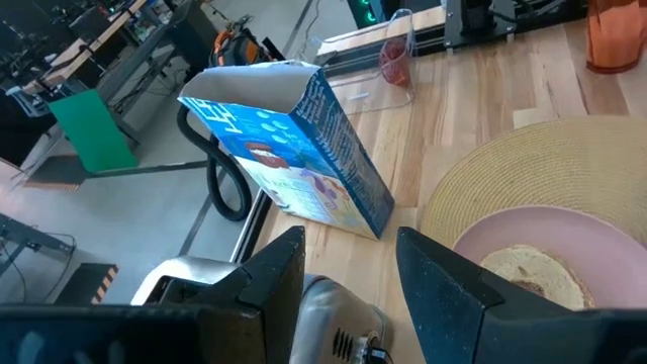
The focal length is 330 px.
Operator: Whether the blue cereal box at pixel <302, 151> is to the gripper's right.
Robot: No.
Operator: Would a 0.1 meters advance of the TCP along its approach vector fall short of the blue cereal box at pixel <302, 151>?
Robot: Yes.
